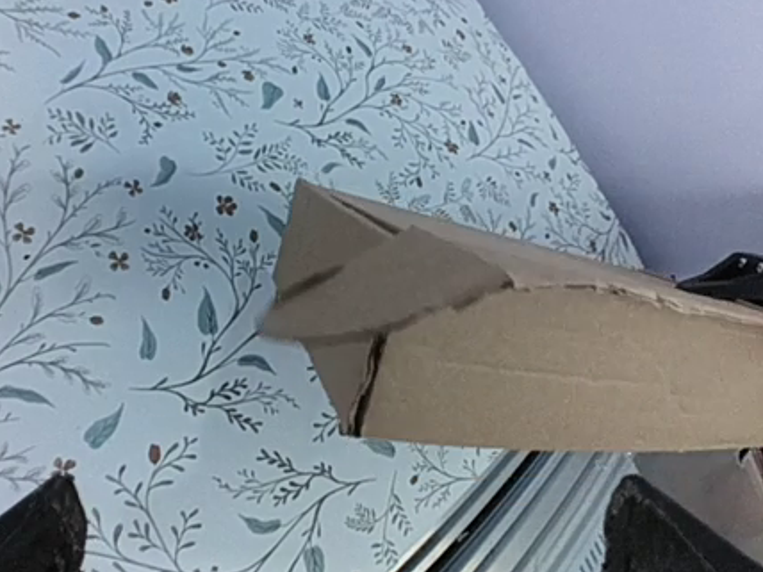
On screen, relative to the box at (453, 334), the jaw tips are lower.
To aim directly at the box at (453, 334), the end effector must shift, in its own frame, down.
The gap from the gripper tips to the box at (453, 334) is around 9.6 cm.
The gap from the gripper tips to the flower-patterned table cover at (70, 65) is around 39.7 cm.
